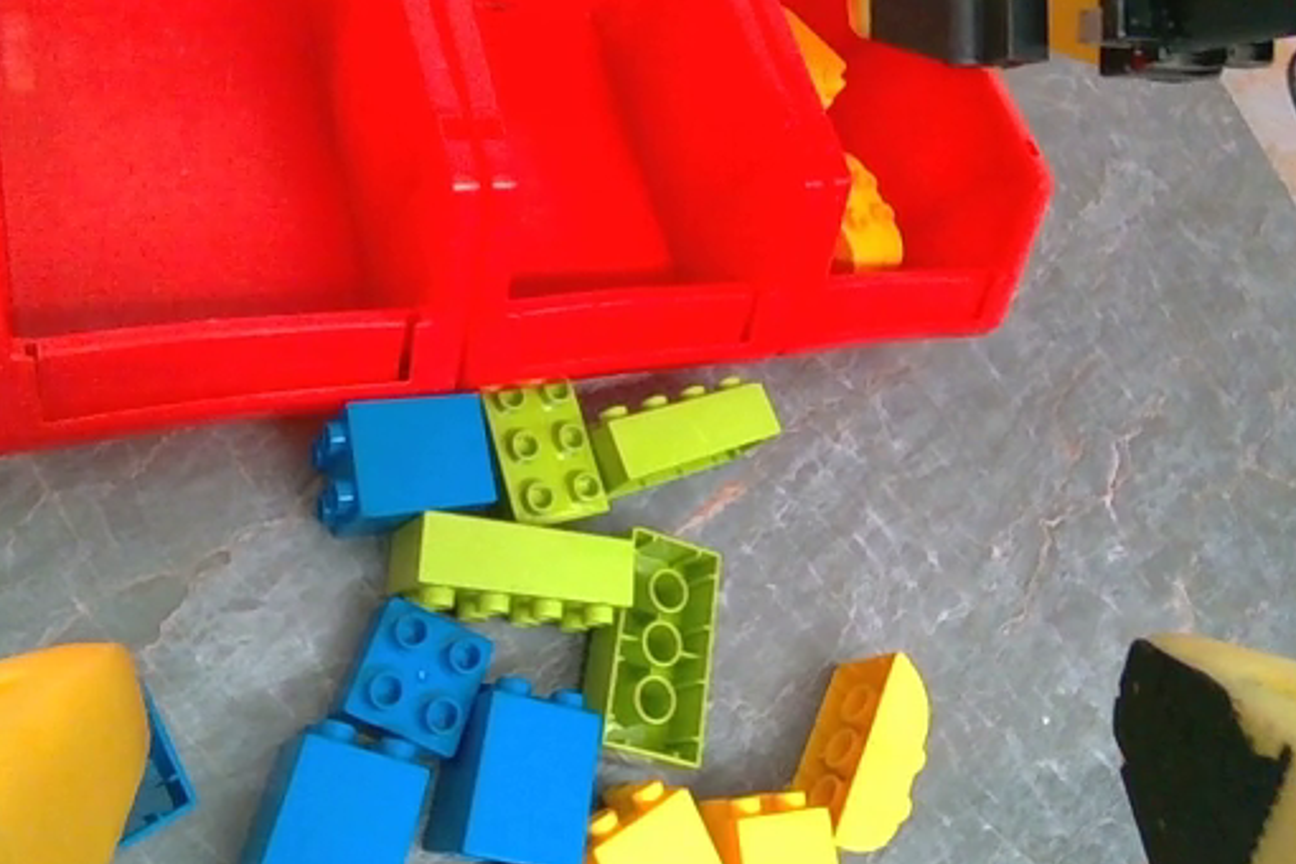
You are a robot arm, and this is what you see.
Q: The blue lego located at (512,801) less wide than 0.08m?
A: Yes
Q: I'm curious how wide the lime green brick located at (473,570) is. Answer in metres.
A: About 0.025m
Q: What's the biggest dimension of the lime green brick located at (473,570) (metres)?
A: About 0.067m
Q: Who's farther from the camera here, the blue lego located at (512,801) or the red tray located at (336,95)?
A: The red tray
